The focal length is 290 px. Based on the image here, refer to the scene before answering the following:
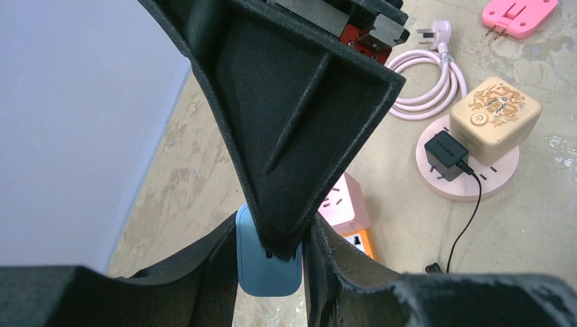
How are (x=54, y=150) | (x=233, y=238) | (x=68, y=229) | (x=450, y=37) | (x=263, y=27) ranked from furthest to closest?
(x=68, y=229) → (x=54, y=150) → (x=450, y=37) → (x=233, y=238) → (x=263, y=27)

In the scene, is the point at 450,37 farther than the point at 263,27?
Yes

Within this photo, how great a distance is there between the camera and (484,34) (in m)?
0.38

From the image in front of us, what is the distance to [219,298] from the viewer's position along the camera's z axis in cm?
8.8

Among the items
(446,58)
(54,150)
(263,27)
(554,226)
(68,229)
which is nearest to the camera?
(263,27)

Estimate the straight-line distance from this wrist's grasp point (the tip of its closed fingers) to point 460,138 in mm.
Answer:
242

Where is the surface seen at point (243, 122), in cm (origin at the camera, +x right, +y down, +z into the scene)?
(-1.7, -1.5, 10.3)

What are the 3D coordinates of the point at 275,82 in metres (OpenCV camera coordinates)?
(-0.006, -0.027, 0.096)

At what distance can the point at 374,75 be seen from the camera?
0.09m

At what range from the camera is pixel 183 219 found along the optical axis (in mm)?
531

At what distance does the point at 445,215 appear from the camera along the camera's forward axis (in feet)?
1.11

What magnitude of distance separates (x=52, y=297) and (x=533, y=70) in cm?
45.7

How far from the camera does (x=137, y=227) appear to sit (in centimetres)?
58.3

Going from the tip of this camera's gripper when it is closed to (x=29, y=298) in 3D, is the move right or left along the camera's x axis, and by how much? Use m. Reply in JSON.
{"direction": "left", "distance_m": 0.021}

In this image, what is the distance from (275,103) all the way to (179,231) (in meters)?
0.49

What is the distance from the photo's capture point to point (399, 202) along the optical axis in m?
0.37

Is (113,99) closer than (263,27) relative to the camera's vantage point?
No

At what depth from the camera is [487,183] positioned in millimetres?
304

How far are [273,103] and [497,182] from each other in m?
0.30

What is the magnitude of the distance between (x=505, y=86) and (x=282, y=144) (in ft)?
0.89

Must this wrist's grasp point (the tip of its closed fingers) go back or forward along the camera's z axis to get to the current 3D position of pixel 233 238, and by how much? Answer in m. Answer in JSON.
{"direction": "back", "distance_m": 0.036}

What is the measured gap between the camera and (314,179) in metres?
0.11

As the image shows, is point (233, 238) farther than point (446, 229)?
No

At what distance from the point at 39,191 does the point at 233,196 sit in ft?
1.13

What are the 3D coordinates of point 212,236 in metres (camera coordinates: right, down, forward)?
(-0.029, 0.025, 0.104)

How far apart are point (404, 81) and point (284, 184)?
53mm

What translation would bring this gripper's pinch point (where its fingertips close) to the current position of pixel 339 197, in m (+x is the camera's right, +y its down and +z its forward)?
(0.057, 0.009, 0.159)
